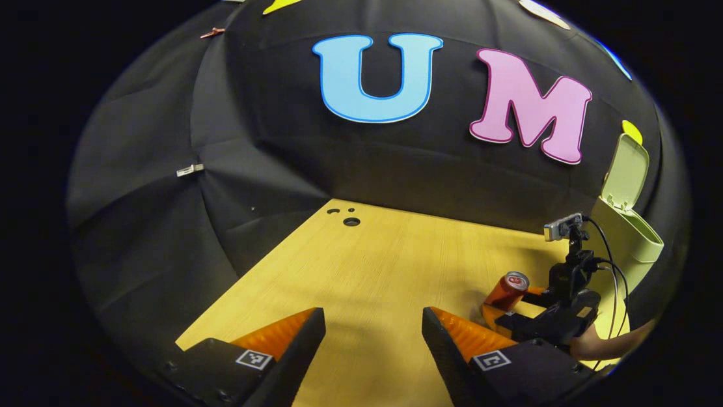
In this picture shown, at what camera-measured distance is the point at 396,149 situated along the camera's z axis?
1.842 ft

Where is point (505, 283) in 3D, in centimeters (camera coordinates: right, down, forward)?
(24.7, 15.1, 27.0)

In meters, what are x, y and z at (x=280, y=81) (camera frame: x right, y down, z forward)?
(-0.257, -0.437, 0.511)

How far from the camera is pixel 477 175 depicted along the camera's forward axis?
1.695 feet

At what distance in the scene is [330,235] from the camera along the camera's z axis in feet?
1.88

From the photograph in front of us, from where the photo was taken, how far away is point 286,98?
54.4 cm

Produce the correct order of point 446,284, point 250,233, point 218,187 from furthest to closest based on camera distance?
point 250,233, point 218,187, point 446,284

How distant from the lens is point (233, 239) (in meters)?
0.66

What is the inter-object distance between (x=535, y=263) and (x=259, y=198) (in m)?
0.93

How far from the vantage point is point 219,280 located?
2.016 feet

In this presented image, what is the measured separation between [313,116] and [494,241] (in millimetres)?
705

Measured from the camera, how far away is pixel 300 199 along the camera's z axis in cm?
72.3

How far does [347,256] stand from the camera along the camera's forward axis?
486 mm

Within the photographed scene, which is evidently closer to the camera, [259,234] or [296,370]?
[296,370]

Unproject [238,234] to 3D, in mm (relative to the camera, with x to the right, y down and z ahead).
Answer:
(-455, 117, 664)

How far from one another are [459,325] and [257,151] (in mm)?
739

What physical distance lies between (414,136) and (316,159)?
0.32 meters

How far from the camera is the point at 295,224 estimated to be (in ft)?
2.49

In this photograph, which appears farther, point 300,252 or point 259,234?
point 259,234

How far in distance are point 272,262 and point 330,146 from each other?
0.41 meters

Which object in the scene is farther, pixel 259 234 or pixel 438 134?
pixel 259 234

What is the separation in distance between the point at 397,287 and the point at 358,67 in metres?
0.62

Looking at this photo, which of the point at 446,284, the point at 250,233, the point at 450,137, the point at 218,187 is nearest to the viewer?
the point at 446,284
